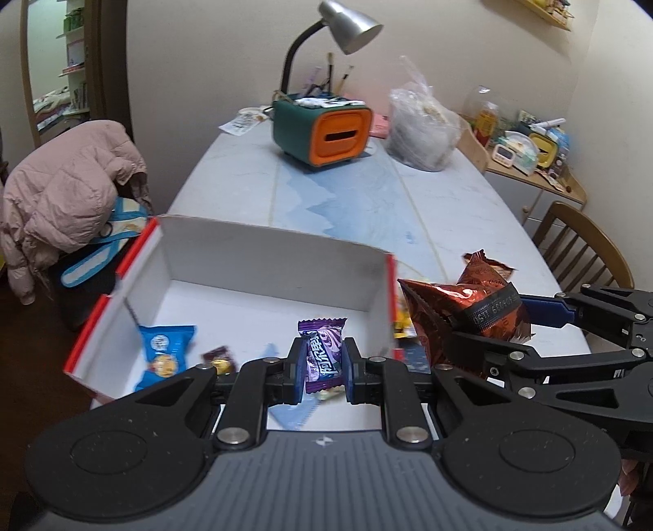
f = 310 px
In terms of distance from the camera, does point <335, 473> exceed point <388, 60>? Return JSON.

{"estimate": false}

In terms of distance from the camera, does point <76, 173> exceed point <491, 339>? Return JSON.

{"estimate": true}

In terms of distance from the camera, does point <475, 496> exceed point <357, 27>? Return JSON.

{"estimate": false}

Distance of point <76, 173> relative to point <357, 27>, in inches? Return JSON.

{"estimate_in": 33.3}

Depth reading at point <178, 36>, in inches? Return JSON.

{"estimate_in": 28.4}

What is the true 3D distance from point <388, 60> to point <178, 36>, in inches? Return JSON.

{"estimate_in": 28.9}

